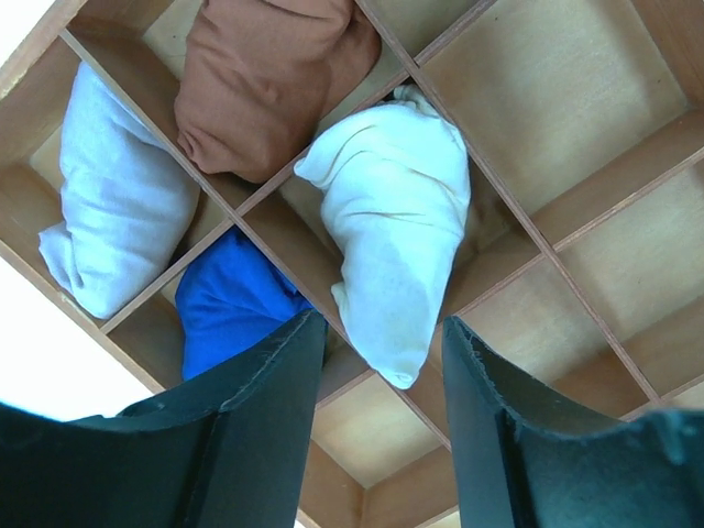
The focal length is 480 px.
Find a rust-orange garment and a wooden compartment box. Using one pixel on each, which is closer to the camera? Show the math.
Rust-orange garment: at (281, 55), depth ≈ 16.2 cm
Wooden compartment box: at (660, 275), depth ≈ 22.9 cm
Compare the depths: 16.2 < 22.9
Answer: rust-orange garment
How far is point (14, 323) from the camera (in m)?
0.255
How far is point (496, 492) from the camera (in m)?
0.062
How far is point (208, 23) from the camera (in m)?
0.162
